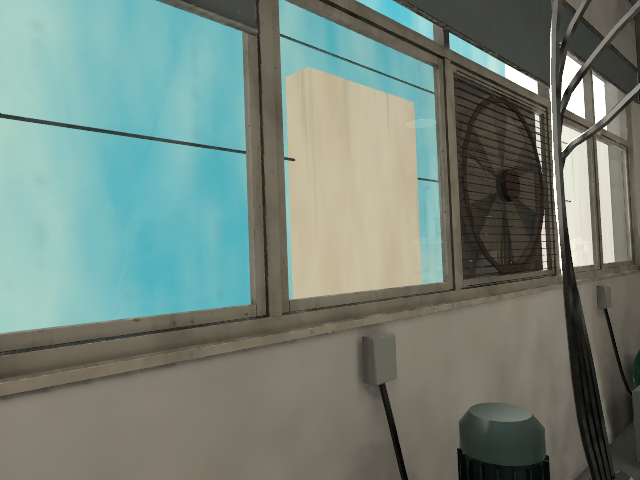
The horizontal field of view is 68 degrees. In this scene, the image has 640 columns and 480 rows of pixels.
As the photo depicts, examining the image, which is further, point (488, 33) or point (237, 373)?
point (488, 33)

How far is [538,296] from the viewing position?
2682 mm

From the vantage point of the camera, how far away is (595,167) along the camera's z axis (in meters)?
3.615

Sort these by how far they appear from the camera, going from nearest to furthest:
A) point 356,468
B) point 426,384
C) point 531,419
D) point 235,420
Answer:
1. point 235,420
2. point 531,419
3. point 356,468
4. point 426,384

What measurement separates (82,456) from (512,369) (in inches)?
80.71

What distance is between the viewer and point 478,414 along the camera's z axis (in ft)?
4.664

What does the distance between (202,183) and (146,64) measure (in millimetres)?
569

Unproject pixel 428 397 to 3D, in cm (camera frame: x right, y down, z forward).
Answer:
(43.2, 62.7, 189.3)

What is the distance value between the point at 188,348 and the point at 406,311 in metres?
0.894

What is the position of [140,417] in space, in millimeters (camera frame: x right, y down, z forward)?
(-414, 410, 1098)

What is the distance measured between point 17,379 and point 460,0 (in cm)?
218.3

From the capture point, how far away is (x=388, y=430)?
5.615 feet

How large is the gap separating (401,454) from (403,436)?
141mm

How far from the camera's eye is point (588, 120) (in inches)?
143.67

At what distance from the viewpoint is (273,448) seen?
4.446 feet

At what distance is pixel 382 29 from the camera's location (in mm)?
1874

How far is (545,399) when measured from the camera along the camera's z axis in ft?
8.779

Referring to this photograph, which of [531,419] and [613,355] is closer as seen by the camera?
[531,419]

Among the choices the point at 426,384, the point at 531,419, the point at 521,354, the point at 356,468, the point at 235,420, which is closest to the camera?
the point at 235,420

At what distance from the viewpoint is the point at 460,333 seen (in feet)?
6.841

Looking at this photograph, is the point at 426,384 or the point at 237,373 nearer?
the point at 237,373

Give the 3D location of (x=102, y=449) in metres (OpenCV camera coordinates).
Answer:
(-0.474, 0.457, 1.037)

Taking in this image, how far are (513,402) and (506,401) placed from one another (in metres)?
0.079
